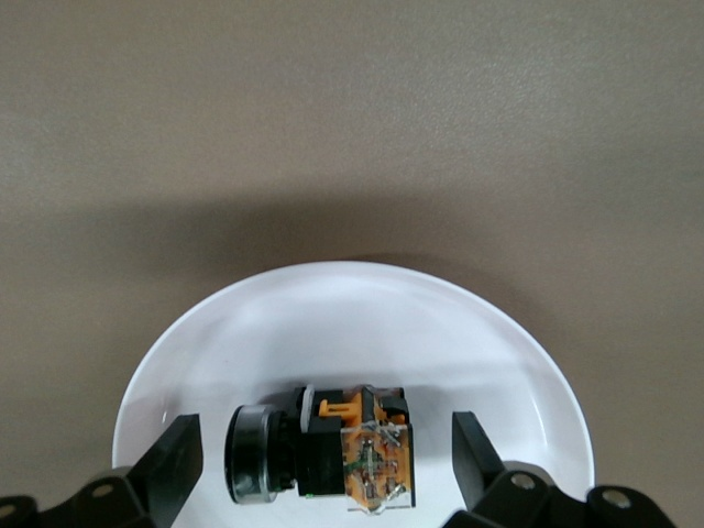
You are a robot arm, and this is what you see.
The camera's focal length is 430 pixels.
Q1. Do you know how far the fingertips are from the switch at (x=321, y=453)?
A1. about 1.7 cm

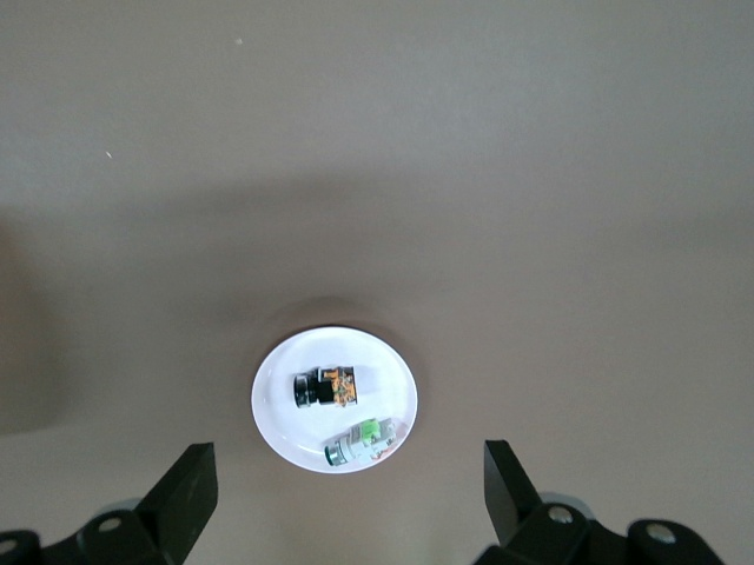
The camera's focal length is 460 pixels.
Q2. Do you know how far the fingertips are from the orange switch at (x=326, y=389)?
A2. about 33.0 cm

